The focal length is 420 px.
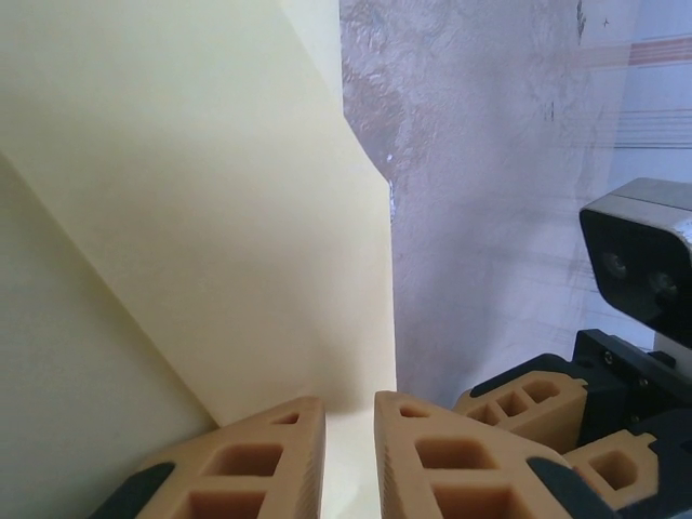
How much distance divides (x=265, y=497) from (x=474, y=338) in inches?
6.23

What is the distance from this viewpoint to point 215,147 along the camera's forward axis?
2.78 inches

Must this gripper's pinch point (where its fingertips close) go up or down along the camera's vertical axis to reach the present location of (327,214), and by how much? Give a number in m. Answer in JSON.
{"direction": "up", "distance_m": 0.044}

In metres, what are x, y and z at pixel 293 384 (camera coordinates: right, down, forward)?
(-0.011, 0.029, 0.096)

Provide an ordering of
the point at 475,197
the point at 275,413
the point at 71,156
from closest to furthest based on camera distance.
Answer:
the point at 71,156, the point at 275,413, the point at 475,197

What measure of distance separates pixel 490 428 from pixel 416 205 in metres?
0.072

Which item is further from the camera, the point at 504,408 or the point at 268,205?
the point at 504,408

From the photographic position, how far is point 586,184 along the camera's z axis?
1.313ft

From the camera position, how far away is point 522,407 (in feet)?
0.476

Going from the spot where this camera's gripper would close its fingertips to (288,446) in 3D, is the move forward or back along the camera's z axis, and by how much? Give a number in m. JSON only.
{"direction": "back", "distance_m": 0.025}

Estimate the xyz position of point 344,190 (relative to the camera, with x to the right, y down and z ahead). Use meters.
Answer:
(0.001, -0.016, 0.100)

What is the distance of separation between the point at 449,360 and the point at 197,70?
0.147 m

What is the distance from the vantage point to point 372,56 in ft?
0.324

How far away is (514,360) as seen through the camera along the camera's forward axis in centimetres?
27.4

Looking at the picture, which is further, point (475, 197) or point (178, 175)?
point (475, 197)

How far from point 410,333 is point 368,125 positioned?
0.071m

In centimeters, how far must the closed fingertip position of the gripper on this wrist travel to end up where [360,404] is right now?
3.0

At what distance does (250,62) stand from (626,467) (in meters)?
0.138

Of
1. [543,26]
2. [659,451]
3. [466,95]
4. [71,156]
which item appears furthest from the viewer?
[543,26]

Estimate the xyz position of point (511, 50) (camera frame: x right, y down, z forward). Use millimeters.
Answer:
(71, -86, 173)

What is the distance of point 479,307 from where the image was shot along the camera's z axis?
196mm

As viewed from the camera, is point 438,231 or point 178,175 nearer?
point 178,175

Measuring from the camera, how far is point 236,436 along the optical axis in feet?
0.237

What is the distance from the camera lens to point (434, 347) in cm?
15.9

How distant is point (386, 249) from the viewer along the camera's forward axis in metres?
0.125

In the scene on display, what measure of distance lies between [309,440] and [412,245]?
2.93 inches

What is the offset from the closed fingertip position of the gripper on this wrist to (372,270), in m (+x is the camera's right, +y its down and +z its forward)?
(0.008, -0.030, 0.026)
